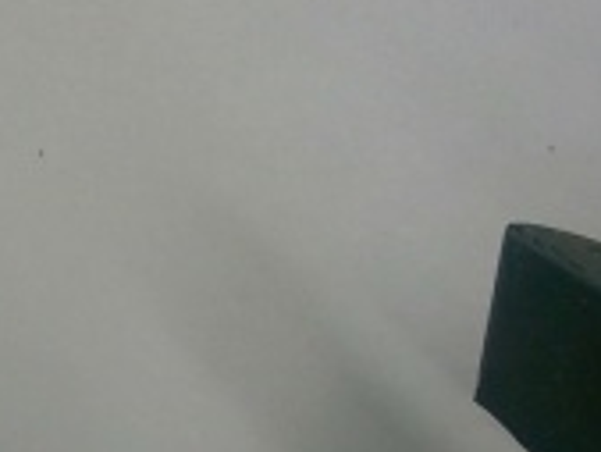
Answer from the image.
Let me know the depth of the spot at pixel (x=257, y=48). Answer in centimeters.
18.9 centimeters

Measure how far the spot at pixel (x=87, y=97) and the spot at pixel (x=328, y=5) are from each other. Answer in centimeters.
6.2 centimeters

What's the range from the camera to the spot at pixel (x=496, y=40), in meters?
0.182 meters

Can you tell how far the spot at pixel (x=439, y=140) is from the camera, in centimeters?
17.1 centimeters

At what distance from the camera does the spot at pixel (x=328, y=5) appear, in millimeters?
192 millimeters

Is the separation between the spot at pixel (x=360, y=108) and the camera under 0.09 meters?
no

